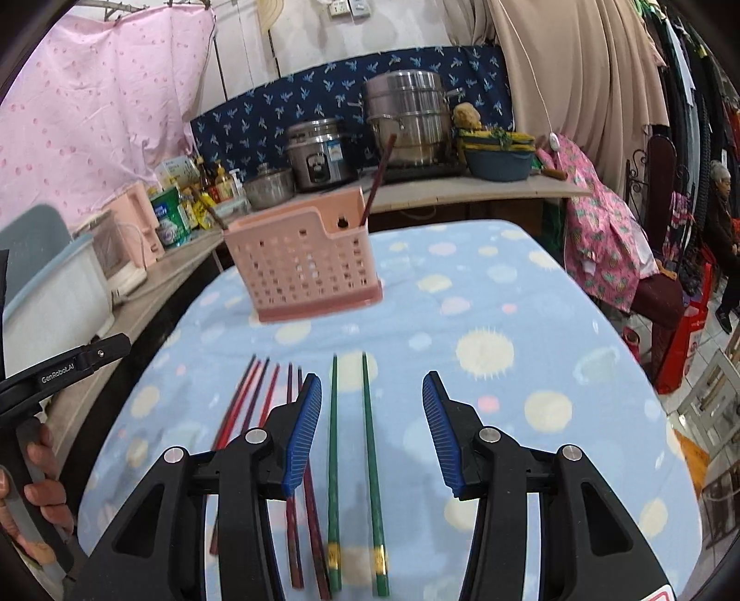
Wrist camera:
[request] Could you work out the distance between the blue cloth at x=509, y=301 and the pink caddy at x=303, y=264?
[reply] Approximately 261 mm.
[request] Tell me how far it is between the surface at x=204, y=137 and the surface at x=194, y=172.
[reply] Approximately 183 mm.
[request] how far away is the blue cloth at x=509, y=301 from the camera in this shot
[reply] Approximately 331 mm.
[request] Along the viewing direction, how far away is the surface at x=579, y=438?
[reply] Approximately 173 mm.
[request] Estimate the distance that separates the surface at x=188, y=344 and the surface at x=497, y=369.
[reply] Approximately 443 mm.
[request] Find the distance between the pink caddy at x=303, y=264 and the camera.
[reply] Approximately 346 mm.
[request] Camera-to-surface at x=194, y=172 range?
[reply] Approximately 1039 mm.
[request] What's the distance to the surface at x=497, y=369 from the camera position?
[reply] Approximately 255 mm.
